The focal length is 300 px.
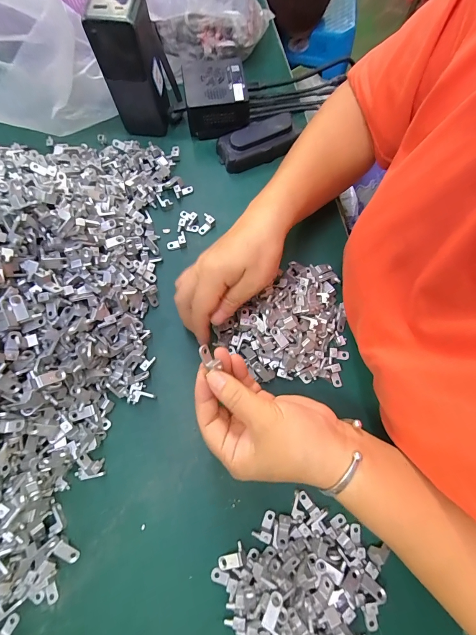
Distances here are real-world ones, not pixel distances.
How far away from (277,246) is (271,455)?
0.551 ft

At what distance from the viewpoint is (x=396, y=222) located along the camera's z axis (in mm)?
221

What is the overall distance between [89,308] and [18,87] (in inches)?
11.12

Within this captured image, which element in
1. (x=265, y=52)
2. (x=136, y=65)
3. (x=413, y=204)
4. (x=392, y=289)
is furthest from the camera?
(x=265, y=52)

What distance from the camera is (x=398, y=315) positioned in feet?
0.766

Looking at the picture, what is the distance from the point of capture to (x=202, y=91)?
35.8 centimetres

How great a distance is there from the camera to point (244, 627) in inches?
9.97

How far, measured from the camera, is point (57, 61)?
0.351m

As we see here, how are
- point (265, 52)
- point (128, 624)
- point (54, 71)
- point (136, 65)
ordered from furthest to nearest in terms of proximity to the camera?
point (265, 52) > point (54, 71) > point (136, 65) > point (128, 624)

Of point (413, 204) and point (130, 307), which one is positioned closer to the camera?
point (413, 204)

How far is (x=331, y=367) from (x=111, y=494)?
0.245 meters

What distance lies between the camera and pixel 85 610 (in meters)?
0.264

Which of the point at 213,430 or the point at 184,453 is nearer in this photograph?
the point at 213,430

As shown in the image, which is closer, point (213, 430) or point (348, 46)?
point (213, 430)

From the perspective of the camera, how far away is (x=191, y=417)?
0.997ft

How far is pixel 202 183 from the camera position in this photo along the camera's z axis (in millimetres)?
383

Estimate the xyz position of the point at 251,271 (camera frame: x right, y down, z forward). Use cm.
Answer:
(1.1, -4.0, 26.1)

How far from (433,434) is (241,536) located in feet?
0.630

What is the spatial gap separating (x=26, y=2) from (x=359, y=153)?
0.402m

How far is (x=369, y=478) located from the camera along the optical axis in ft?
0.666

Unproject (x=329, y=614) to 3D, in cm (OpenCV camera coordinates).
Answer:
(7.2, 23.4, 24.4)

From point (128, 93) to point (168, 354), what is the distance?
0.309m

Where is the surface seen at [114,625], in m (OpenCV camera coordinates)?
(-0.105, 0.261, 0.262)
